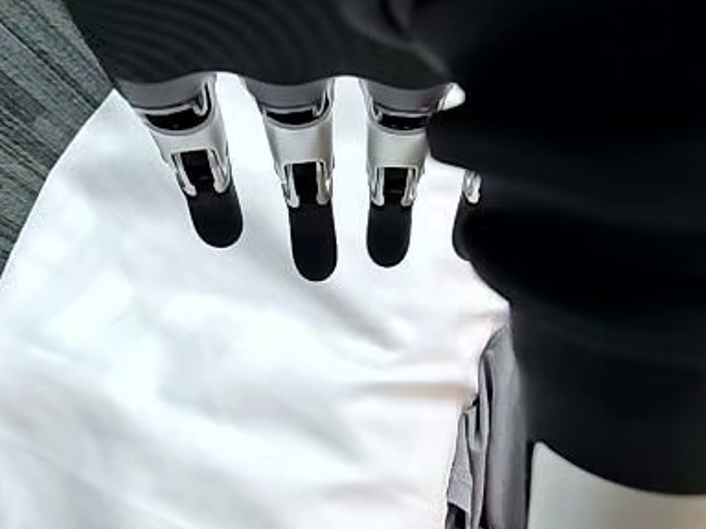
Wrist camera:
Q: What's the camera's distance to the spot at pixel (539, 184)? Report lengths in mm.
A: 59 mm.
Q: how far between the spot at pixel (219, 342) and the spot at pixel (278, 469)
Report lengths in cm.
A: 7.8 cm.
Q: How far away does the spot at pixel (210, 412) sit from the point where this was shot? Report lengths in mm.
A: 307 mm.
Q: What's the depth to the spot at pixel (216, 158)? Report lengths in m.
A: 0.159 m.
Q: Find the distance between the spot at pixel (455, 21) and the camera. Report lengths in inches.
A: 2.3 in.
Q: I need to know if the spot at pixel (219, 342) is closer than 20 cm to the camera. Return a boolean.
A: False
